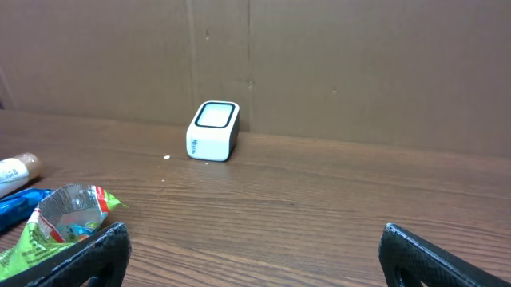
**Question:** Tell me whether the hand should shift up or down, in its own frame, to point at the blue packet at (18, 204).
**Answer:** Down

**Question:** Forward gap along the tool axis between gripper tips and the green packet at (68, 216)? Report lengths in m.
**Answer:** 0.169 metres

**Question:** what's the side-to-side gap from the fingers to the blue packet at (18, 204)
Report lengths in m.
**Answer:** 0.322 metres to the left

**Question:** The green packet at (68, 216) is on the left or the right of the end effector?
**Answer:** Left

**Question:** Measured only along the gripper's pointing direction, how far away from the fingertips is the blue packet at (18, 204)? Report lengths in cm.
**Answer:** 21.0 centimetres

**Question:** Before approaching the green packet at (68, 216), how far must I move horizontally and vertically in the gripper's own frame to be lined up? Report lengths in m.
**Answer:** 0.222 metres to the left; 0.137 metres down

